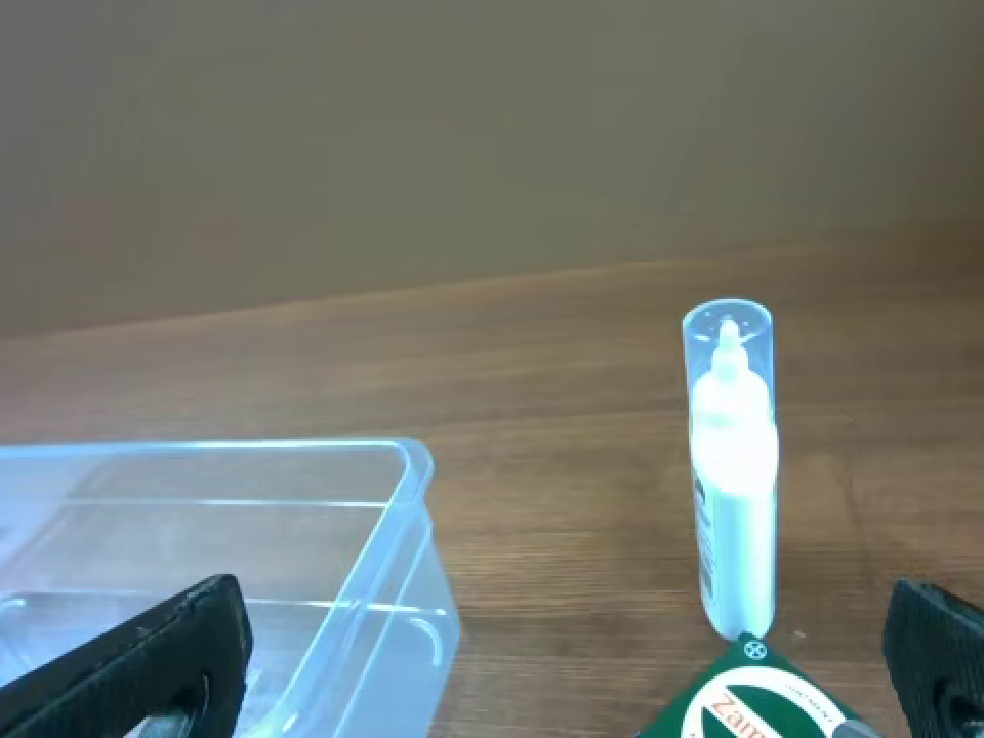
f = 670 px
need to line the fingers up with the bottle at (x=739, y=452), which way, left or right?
Right.
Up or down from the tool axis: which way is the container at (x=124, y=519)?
Down.
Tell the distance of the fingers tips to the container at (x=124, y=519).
31.4 cm.
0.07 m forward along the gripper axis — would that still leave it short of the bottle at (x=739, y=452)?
Yes.
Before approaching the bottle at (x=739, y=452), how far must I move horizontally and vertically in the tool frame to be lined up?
Right: 4.9 cm, down: 4.3 cm.
